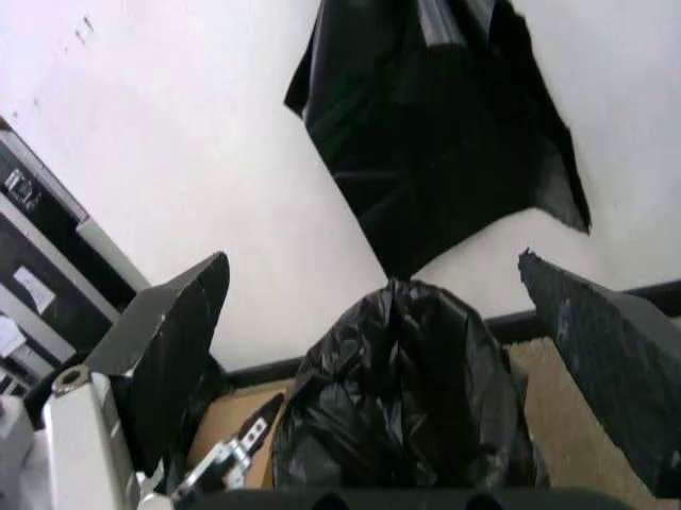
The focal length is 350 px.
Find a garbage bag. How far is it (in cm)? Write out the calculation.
Location: (421, 101)
Opposite edges: (318, 150), (547, 91)
Apparent span = sqrt((547 - 318)**2 + (150 - 91)**2) = 236 px
Real span ~ 26.4 cm
Distance = focal length * real span / apparent span = 350 * 26.4 / 236 = 39.2 cm
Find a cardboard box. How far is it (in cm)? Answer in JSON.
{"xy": [226, 414], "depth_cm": 88.2}
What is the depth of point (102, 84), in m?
0.58
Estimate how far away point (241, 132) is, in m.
0.55
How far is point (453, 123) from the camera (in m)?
0.44
